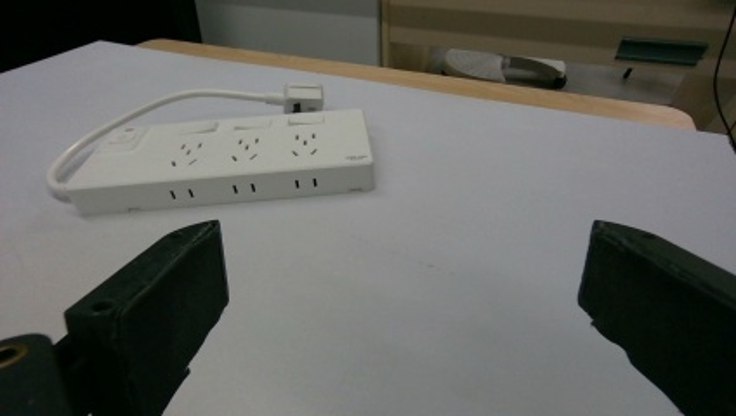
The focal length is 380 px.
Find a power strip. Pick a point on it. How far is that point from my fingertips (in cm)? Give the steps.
Where the fingertips would meet: pixel (396, 236), depth ≈ 11.2 cm
Power strip: pixel (207, 162), depth ≈ 27.1 cm
Forward = object depth - fingertip depth = 27.1 - 11.2 = 15.9 cm
Right of the fingertips ≈ -12.4 cm
Down from the fingertips ≈ -4.2 cm
Distance = √(forward² + right² + down²) = √(15.9² + (-12.4)² + (-4.2)²) = 20.6 cm
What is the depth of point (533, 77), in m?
1.901
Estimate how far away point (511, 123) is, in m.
0.346
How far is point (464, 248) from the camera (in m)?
0.231
